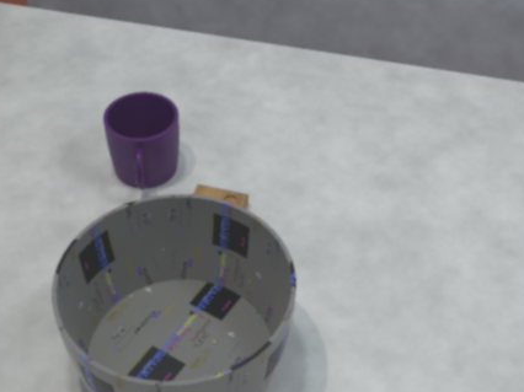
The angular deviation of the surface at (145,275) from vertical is 13 deg.
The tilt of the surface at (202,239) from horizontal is 82 deg.
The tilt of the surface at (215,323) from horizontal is 0 deg.
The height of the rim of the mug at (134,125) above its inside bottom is 84 mm.
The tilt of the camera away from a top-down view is 44 deg.
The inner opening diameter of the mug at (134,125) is 83 mm.
